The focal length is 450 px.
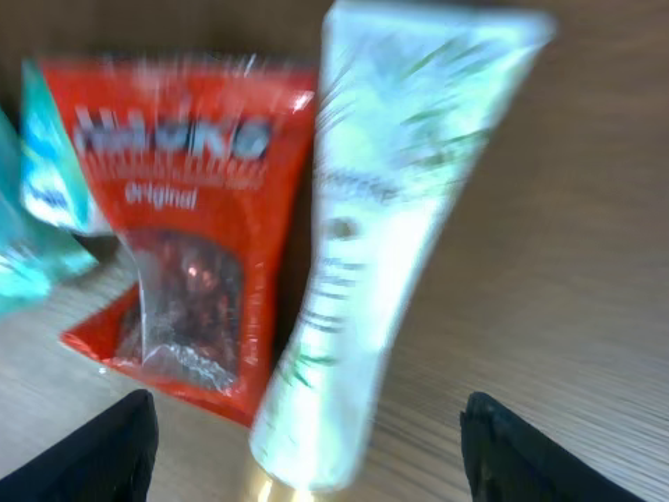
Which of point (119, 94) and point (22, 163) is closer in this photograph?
point (119, 94)

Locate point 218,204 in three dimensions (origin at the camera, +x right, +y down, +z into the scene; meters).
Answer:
(-0.051, -0.020, 0.195)

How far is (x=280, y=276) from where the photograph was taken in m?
0.221

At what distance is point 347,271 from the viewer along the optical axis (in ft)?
0.522

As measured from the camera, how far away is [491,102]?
156 millimetres

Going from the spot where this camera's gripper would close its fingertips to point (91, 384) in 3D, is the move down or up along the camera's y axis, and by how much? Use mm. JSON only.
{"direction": "down", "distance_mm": 50}

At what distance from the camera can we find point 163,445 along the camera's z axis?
26.5 cm

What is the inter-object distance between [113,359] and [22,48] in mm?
192

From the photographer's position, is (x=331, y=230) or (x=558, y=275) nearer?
(x=331, y=230)

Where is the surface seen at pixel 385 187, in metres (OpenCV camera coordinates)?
(0.017, -0.022, 0.158)

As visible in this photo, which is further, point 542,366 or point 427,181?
point 542,366

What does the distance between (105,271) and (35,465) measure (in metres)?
0.218

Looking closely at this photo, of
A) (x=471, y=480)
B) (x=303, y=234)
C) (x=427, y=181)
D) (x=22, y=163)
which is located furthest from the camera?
(x=22, y=163)

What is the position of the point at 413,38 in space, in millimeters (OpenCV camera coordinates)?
(28, -75, 162)

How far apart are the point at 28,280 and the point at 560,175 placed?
26.5cm

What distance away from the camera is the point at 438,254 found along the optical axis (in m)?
0.199

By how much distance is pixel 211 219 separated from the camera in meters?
0.195

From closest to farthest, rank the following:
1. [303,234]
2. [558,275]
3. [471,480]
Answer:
[471,480]
[558,275]
[303,234]

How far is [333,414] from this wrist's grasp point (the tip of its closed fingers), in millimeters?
81

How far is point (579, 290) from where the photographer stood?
185mm

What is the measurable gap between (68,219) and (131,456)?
177 millimetres

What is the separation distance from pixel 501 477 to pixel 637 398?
0.141 m

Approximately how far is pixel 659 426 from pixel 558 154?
4.48 inches

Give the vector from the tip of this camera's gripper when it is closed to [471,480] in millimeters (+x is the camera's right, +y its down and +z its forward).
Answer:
(33, 11, -3)

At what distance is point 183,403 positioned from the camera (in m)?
0.256

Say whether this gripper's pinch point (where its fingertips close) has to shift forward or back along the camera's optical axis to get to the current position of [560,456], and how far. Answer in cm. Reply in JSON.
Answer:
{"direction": "back", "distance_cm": 2.6}

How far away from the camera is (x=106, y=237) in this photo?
253mm
